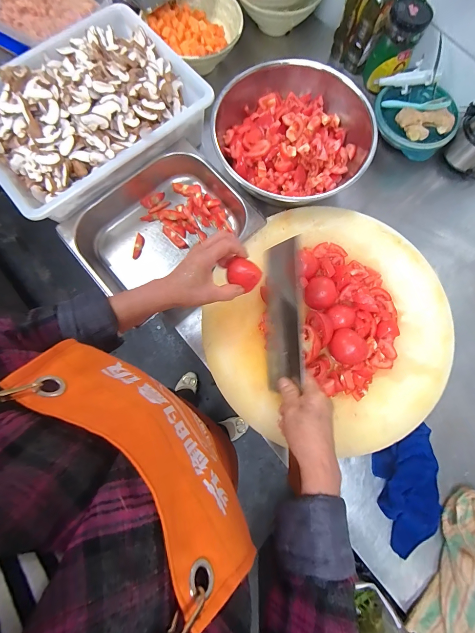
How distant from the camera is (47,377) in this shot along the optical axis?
0.803 feet

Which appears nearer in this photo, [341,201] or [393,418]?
[393,418]

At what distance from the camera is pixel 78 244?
0.583 metres

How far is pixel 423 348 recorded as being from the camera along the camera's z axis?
512 mm

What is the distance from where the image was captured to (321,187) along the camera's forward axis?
0.590 m

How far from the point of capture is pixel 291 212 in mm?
571

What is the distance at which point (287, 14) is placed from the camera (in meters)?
0.640

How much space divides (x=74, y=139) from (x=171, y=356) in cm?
92.2

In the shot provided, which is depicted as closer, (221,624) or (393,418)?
(221,624)

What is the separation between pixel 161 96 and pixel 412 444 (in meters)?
0.819

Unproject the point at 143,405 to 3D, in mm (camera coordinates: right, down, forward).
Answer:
(-82, 77, 266)

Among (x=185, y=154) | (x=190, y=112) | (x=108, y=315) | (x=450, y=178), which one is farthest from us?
(x=450, y=178)

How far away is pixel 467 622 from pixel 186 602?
22.14 inches

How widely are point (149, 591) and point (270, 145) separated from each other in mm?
638

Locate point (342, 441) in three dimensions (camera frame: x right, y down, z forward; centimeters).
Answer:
(17.3, 20.0, 47.9)

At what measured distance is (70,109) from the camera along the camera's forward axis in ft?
1.682

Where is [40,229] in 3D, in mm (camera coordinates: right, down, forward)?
(-938, -427, 1413)

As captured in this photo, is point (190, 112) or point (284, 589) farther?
point (190, 112)

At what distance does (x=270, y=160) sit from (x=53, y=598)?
0.627 m

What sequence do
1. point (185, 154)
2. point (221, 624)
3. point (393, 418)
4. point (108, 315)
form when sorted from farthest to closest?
point (185, 154) → point (393, 418) → point (108, 315) → point (221, 624)

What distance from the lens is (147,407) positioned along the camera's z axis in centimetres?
26.7

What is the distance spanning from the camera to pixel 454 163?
2.095 feet

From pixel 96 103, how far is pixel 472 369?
0.891 metres
